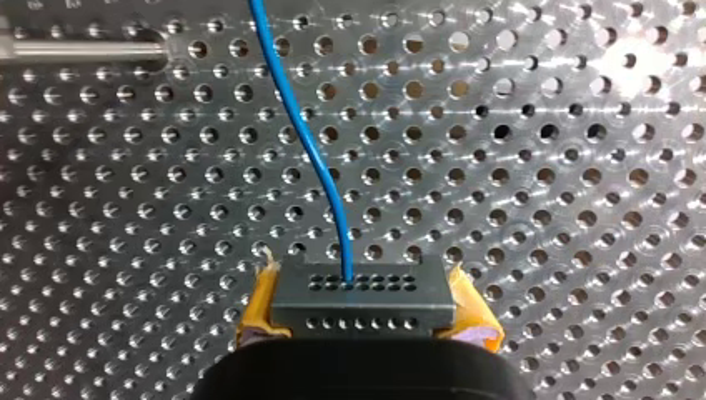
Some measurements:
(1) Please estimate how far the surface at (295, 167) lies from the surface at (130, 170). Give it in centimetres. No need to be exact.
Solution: Roughly 9cm
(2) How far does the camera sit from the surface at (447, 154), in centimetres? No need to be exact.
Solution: Roughly 23cm
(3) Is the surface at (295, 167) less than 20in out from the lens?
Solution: Yes
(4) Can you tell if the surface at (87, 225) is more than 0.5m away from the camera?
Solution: No
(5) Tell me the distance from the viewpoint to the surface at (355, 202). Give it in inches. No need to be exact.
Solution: Roughly 10in
